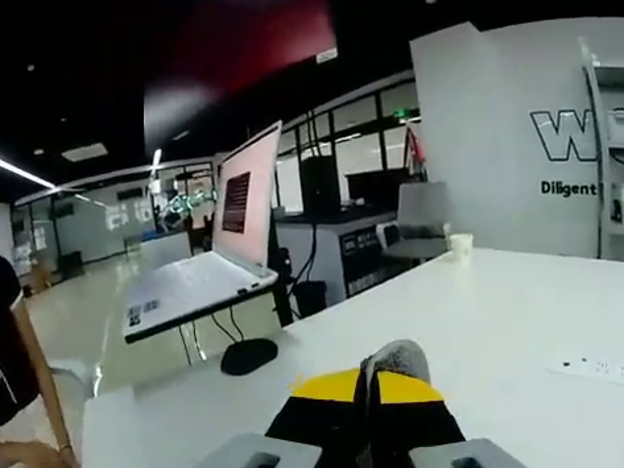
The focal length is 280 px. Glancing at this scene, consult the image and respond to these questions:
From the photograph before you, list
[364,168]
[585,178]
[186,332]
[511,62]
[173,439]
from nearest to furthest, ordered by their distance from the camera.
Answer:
[173,439]
[585,178]
[511,62]
[186,332]
[364,168]

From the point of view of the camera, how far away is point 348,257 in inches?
86.07

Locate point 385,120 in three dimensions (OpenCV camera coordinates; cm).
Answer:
(98.9, -161.1, 359.2)

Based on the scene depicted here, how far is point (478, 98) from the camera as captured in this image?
198.5cm

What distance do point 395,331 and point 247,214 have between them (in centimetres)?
33.4

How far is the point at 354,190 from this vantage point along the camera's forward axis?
3737 millimetres

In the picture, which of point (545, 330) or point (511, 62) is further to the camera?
point (511, 62)

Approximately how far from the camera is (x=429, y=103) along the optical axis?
236.0cm

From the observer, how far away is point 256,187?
46.8 centimetres

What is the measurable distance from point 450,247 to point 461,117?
4.201ft

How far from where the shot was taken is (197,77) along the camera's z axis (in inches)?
17.30

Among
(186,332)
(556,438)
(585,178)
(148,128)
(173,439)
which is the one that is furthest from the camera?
(186,332)

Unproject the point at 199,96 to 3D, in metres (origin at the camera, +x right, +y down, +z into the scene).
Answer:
(-0.217, -0.251, 0.443)

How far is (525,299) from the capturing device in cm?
43.6

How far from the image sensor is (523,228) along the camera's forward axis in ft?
6.332

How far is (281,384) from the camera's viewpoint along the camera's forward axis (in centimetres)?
35.2

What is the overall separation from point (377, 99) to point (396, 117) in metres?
0.441

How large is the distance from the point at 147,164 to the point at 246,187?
638.2 centimetres

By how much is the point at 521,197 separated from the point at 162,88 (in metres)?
2.561

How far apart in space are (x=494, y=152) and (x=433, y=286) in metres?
2.101

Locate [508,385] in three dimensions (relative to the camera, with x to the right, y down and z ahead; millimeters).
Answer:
(234, 189, 241)

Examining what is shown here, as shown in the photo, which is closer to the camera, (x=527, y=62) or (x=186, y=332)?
(x=527, y=62)

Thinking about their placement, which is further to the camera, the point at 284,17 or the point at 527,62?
the point at 527,62
